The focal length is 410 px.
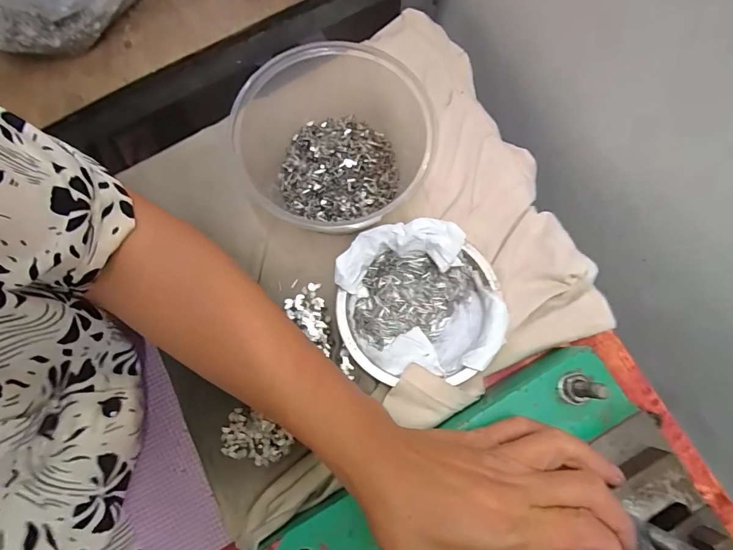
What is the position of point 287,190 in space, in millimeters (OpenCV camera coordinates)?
(-68, -72, 351)

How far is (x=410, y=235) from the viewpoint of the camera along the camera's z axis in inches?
12.43

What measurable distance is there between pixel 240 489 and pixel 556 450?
0.703 ft

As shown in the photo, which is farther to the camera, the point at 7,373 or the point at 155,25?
the point at 155,25

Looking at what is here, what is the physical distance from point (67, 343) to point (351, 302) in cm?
18.2

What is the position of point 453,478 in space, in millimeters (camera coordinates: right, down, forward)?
(44, 103, 208)

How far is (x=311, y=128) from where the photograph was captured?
1.146 ft

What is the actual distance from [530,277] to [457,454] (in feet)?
0.541

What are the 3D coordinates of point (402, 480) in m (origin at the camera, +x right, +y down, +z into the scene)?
(0.018, 0.104, 0.208)

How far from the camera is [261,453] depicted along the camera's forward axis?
0.303 metres

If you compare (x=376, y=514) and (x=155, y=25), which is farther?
(x=155, y=25)

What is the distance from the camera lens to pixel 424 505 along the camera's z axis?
20.1 centimetres

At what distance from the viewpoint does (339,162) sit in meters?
0.338

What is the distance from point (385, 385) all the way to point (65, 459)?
0.672 ft

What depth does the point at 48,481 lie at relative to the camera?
239 millimetres

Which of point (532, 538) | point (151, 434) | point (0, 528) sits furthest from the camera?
point (151, 434)

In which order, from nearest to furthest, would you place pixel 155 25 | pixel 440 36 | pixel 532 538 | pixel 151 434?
1. pixel 532 538
2. pixel 151 434
3. pixel 155 25
4. pixel 440 36

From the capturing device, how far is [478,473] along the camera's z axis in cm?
21.3

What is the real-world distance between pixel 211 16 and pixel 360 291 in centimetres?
26.9

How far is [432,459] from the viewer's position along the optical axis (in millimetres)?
219

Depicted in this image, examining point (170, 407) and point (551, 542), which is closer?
point (551, 542)

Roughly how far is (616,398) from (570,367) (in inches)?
1.31

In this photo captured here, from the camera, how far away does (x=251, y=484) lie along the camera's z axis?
0.295 meters
